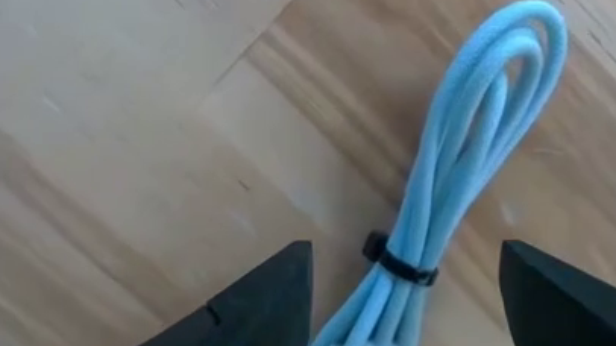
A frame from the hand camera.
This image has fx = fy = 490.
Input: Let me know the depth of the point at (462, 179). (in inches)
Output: 3.9 inches, roughly.
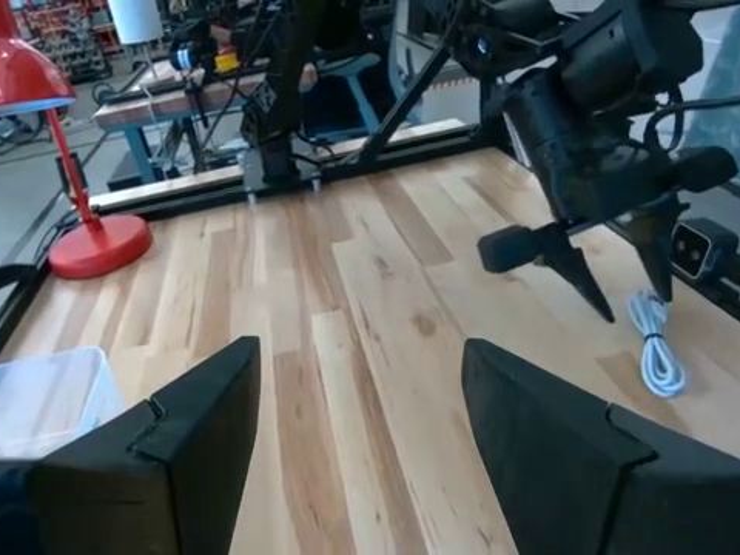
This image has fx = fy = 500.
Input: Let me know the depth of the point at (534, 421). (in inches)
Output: 3.2 inches, roughly.
